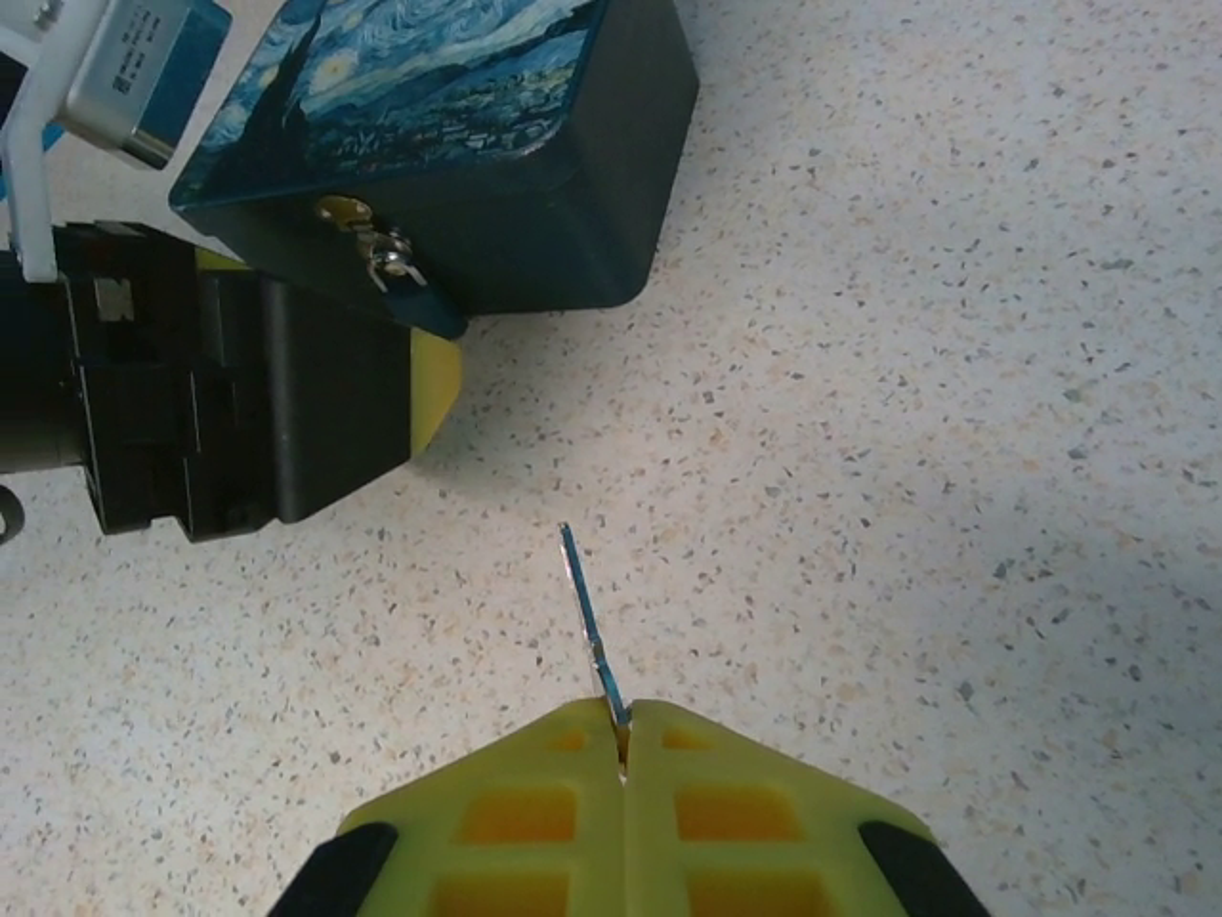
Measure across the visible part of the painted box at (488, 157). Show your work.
True size ≈ 18.8 cm
Edges: (191, 157), (678, 157)
Size in pixels = 678 − 191 = 487 px
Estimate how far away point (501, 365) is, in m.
0.280
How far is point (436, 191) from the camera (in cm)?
22.9
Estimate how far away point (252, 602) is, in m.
0.272
